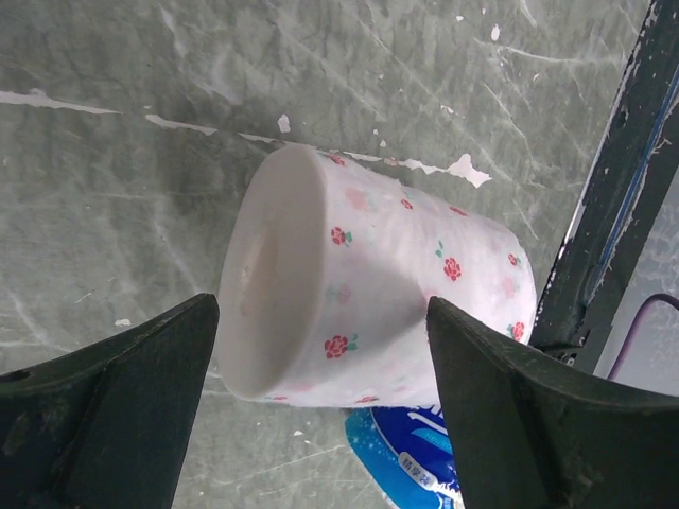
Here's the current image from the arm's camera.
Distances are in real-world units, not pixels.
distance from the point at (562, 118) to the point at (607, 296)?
201 millimeters
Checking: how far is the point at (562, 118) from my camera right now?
294 millimeters
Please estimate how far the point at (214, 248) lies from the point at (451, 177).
154 millimeters
